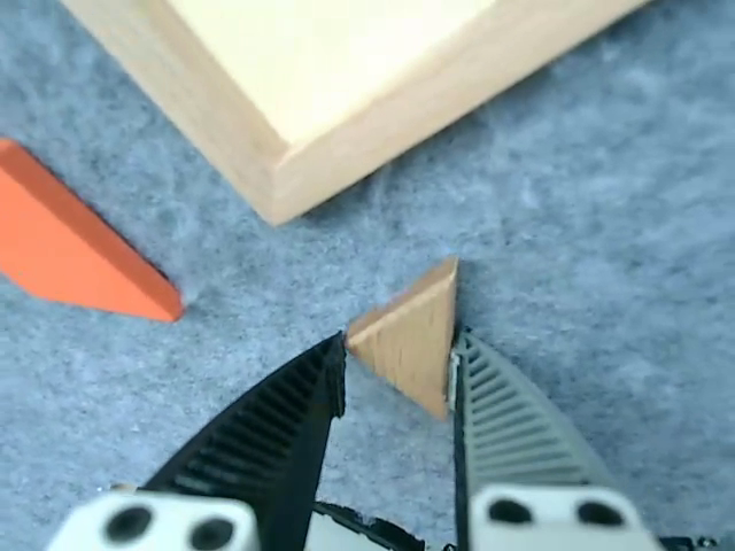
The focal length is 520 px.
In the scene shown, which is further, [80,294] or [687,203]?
[80,294]

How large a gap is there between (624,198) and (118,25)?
89mm

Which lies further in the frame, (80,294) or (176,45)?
(80,294)

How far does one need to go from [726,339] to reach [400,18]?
9.3cm

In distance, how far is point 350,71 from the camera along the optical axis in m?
0.085

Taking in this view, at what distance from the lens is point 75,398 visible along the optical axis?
0.154 m

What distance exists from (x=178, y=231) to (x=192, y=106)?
0.034m

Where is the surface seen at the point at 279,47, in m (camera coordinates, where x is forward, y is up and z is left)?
(0.084, 0.037, 0.014)

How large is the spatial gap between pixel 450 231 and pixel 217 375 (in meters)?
0.076

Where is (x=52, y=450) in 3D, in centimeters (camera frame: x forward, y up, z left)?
(17.7, -5.9, 10.7)

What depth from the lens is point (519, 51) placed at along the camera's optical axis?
7.4 centimetres

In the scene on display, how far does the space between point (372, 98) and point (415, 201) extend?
2.4 centimetres

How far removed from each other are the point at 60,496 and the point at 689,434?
21.5 cm

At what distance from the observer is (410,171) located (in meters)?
0.096

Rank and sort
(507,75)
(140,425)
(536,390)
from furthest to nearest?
(140,425) → (536,390) → (507,75)

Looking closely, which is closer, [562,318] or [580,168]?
[580,168]

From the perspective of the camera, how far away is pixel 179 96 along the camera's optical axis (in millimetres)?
85

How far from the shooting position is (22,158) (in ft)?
0.337

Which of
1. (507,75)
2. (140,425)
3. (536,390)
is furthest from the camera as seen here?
(140,425)

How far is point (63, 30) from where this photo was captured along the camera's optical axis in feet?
0.294

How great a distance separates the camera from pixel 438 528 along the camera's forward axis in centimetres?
17.5

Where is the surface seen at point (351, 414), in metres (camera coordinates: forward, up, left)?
(0.143, -0.038, 0.004)

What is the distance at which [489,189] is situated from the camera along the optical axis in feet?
0.314
